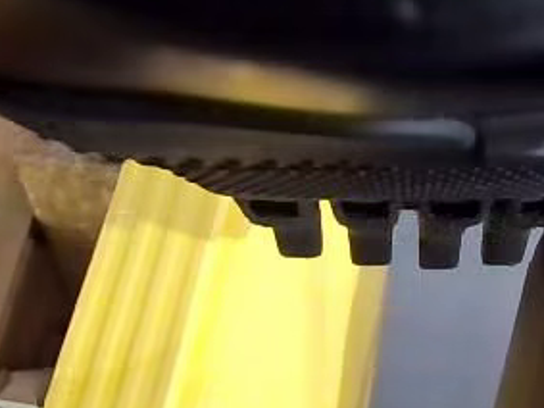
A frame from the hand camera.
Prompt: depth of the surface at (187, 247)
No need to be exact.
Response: Maybe 25 centimeters.

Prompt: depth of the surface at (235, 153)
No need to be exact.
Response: Maybe 7 centimeters.

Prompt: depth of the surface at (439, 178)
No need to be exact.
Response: Maybe 8 centimeters.

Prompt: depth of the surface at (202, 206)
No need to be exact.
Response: Maybe 25 centimeters.

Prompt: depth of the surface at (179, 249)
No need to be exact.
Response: Maybe 25 centimeters.

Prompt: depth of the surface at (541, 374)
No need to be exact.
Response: Maybe 6 centimeters.

